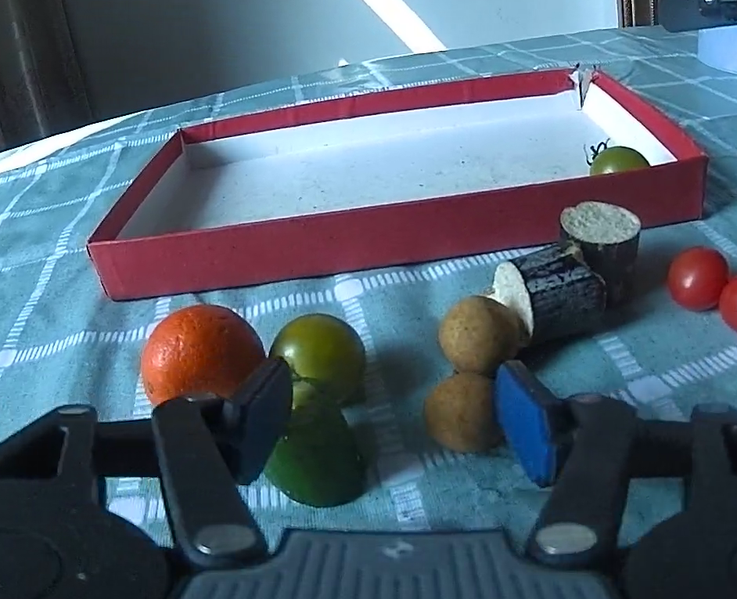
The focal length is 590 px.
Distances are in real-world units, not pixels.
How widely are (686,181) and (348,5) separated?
1.011 meters

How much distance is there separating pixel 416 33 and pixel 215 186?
87.1 cm

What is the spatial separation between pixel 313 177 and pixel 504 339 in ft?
0.712

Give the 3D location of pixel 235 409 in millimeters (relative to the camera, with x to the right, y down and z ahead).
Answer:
(-24, 20, 105)

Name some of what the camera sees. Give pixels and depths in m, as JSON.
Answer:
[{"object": "brown round fruit", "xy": [461, 410], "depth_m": 0.169}, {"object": "green cucumber chunk", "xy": [314, 452], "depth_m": 0.161}, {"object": "red tray", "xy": [399, 248], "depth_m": 0.265}]

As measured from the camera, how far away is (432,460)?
17.7 centimetres

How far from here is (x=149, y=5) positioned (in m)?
1.098

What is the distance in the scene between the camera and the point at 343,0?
42.27 inches

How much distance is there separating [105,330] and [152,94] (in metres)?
1.130

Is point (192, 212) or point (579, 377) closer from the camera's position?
point (579, 377)

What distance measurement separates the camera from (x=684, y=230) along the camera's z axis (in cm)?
25.9

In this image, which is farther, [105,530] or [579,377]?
[579,377]

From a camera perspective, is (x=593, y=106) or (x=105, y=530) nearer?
(x=105, y=530)

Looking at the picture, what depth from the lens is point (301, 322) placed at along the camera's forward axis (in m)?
0.198

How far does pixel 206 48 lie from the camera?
1153 mm

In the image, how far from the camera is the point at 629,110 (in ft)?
1.119

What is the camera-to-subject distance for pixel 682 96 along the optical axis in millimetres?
423

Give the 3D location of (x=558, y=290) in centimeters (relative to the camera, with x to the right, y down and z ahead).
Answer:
(6.6, -0.2, 19.6)
